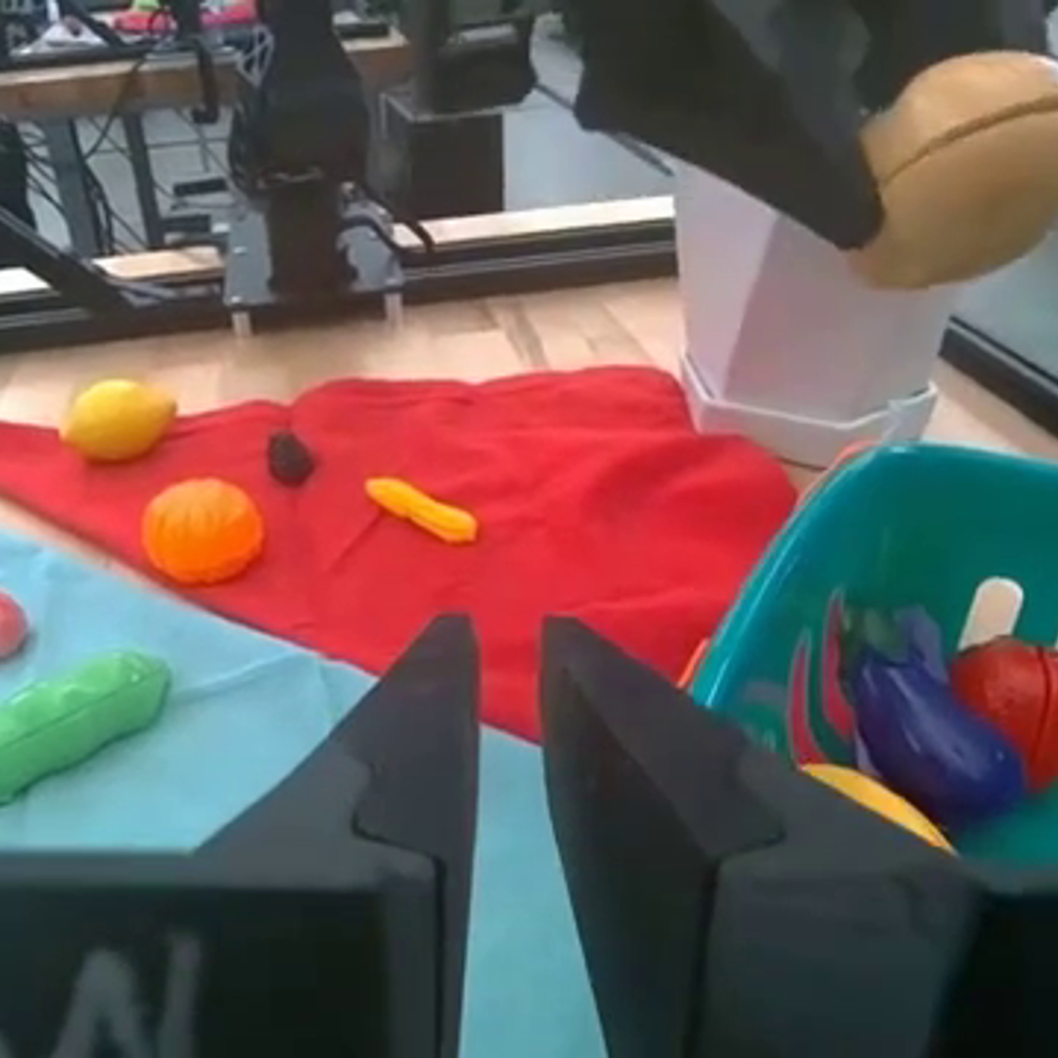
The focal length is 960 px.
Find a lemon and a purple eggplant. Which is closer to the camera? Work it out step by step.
Lemon: at (121, 415), depth ≈ 50.8 cm
Purple eggplant: at (944, 759), depth ≈ 28.1 cm
Depths: 28.1 < 50.8
Closer to the camera: purple eggplant
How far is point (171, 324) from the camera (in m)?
0.672
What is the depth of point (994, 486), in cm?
30.9
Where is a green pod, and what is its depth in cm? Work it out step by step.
Location: (16, 739)
Endpoints: (23, 693), (64, 768)
Size in the image = √((64 - 23)² + (768 - 693)²) = 85 px
Physical size ≈ 3.0 cm
Distance = focal length · physical size / size in the image = 960 · 3.0 / 85 = 33.9 cm
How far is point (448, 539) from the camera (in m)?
0.437
